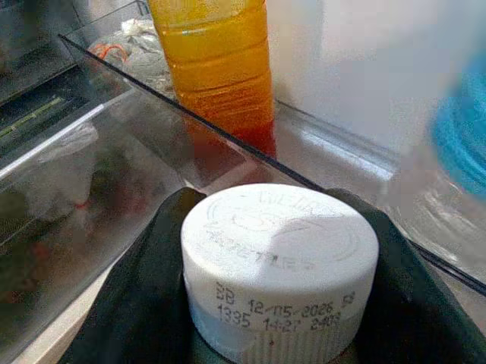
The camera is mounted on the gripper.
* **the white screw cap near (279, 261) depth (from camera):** 6 centimeters
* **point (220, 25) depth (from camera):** 16 centimeters
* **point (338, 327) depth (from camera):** 6 centimeters
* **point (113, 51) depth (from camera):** 26 centimeters
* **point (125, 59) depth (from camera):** 26 centimeters
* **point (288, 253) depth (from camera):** 6 centimeters
